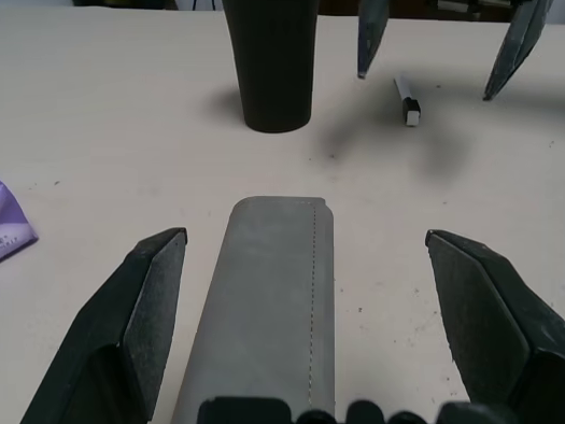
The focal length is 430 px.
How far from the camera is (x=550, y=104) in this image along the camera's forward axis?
0.371 meters

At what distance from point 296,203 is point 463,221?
10.3 cm

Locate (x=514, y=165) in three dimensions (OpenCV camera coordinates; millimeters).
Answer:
(163, -33, 301)

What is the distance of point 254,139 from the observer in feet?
1.156

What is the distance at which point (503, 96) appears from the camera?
38.9 cm

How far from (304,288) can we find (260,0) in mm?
204

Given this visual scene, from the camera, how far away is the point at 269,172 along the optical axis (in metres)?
0.311

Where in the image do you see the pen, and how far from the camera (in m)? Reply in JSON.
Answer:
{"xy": [406, 103], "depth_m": 0.360}

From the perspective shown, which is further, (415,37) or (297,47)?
(415,37)

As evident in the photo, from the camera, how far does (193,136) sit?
0.362 m

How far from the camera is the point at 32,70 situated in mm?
533

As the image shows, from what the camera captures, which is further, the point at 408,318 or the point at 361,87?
the point at 361,87

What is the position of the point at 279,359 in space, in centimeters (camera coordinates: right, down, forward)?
(-0.1, 5.6, 16.1)

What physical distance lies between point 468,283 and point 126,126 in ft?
1.165

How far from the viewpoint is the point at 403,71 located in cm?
45.2

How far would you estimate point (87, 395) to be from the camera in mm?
69

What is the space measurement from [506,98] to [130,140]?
1.114 feet
